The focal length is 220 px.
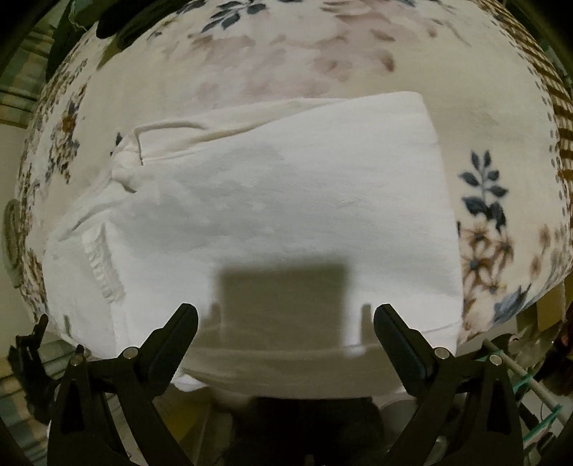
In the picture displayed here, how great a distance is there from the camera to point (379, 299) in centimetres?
17.3

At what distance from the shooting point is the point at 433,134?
15.3 centimetres

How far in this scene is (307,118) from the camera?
0.170 metres

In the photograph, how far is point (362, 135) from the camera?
16.5cm

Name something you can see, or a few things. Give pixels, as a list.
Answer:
- floral cloth (322, 61)

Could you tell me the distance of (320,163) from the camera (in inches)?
6.77
